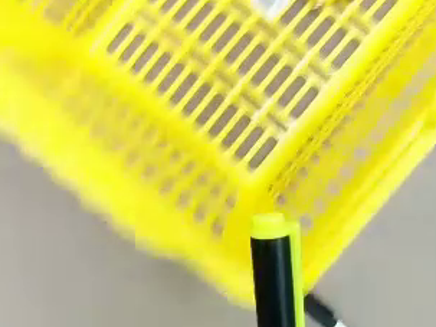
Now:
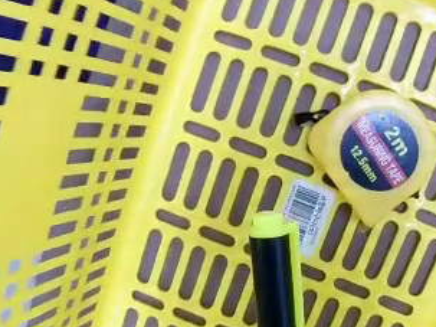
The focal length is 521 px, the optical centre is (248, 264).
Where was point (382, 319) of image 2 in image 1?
[305, 81]
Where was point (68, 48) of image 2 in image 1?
out of view
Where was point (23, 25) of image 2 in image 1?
out of view
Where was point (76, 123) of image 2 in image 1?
out of view
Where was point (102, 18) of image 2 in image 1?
out of view
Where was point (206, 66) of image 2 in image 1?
out of view
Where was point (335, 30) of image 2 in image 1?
out of view
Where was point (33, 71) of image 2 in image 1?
out of view
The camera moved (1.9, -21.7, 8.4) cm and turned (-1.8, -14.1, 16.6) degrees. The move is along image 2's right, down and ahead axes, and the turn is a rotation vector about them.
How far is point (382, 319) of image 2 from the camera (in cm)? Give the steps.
Match in image 1: (305, 81)
Lens distortion: too large to triangulate
Depth by eye ≈ 29.7 cm
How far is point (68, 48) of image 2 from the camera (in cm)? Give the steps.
Match in image 1: out of view, so can't triangulate
Depth by eye ≈ 18.2 cm
